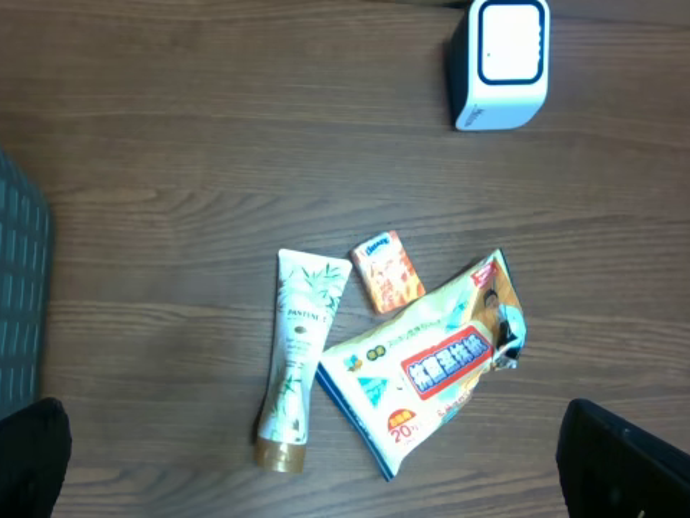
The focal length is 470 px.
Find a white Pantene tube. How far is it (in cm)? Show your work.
Location: (311, 274)
Endpoints: (279, 471), (316, 255)
Size in pixels = √((316 − 279)² + (471 − 255)²) = 219 px
Physical size ≈ 21.1 cm
Distance = focal length × physical size / size in pixels = 470 × 21.1 / 219 = 45.3 cm
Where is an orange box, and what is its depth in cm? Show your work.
Location: (394, 285)
Endpoints: (370, 239), (402, 305)
Size in pixels = √((402 − 370)² + (305 − 239)²) = 73 px
Physical size ≈ 7.6 cm
Distance = focal length × physical size / size in pixels = 470 × 7.6 / 73 = 48.9 cm
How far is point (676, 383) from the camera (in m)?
0.517
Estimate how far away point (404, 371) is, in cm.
45.3
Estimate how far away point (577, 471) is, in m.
0.081
